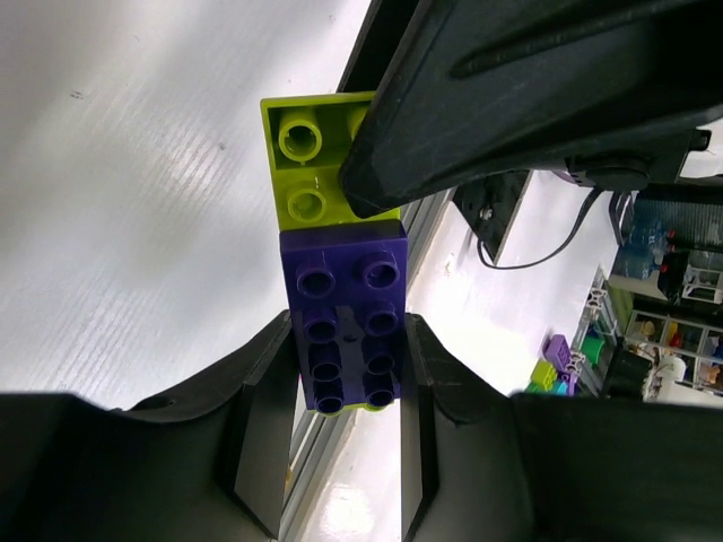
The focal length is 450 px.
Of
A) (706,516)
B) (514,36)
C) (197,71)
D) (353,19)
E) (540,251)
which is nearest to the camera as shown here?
(706,516)

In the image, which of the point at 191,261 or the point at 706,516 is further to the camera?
the point at 191,261

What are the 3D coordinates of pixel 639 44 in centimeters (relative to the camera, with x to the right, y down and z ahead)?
(5.6, -4.6, 8.8)

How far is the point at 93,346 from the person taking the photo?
0.185 m

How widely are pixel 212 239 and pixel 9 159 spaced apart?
8.4 centimetres

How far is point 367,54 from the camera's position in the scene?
0.110m

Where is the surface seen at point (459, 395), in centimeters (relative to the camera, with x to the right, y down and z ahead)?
(1.8, 2.2, 8.0)

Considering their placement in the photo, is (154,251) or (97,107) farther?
(154,251)

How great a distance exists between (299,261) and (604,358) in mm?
948

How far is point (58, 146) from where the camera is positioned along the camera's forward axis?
0.533 feet

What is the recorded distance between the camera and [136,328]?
0.648 ft

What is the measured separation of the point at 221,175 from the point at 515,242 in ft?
1.160

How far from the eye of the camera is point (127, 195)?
0.184 meters

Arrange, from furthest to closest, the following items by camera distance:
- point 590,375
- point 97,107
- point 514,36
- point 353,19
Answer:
point 590,375
point 353,19
point 97,107
point 514,36

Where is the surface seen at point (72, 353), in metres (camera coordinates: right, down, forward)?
(-0.118, 0.032, 0.180)

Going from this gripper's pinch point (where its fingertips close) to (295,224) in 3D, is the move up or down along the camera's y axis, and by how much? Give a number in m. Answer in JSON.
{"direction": "up", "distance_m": 0.030}

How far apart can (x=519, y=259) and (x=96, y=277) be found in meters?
0.423

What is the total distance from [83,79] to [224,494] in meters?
0.165

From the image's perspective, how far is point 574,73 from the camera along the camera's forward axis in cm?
9.0

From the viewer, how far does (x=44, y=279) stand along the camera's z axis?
0.550 feet

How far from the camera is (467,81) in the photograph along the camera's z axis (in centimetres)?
8.8

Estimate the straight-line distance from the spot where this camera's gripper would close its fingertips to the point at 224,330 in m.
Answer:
0.106

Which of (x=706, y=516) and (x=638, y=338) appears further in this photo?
(x=638, y=338)

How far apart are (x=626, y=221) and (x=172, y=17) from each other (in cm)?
84.6

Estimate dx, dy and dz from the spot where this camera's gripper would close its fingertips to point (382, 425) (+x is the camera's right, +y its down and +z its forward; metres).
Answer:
(0.023, 0.102, 0.202)

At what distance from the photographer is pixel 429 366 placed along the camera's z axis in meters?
0.097

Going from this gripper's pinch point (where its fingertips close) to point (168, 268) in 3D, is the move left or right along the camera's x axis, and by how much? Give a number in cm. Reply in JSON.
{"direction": "left", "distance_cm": 8.2}
